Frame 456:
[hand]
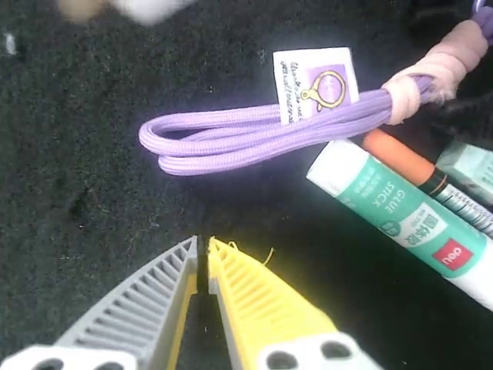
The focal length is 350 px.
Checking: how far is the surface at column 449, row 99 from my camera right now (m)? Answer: roughly 0.136 metres
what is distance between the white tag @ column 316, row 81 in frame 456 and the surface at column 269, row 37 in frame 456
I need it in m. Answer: roughly 0.030 metres
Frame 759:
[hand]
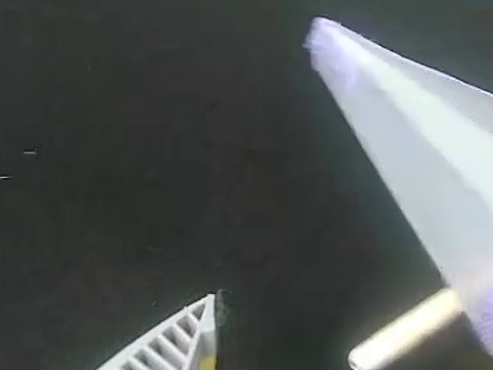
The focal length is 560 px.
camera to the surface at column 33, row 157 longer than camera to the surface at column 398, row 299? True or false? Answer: true
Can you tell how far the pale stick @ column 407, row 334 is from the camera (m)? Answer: roughly 0.249 metres
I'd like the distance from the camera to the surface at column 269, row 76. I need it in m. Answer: roughly 0.361 metres
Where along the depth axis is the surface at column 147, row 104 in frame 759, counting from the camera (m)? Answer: roughly 0.341 metres
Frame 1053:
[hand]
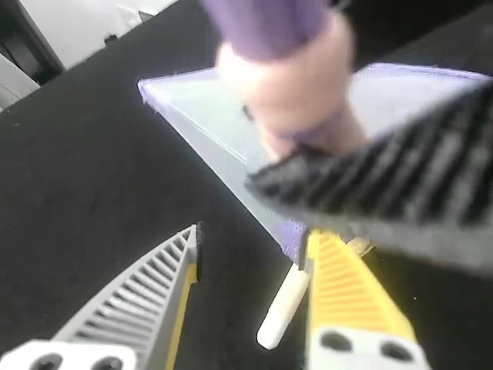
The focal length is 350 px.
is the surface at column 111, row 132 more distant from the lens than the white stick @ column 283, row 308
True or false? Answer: true
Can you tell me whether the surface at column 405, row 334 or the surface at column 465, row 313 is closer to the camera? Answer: the surface at column 405, row 334
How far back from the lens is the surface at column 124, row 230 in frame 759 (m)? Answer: roughly 0.283 metres
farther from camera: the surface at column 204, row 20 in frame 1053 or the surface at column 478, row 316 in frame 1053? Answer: the surface at column 204, row 20 in frame 1053
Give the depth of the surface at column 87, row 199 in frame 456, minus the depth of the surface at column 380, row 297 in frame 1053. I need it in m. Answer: 0.061 metres
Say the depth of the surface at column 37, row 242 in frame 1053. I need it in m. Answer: roughly 0.279 metres
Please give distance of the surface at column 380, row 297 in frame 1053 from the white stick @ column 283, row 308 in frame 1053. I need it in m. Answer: roughly 0.109 metres
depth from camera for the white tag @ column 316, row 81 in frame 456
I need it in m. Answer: roughly 0.138 metres
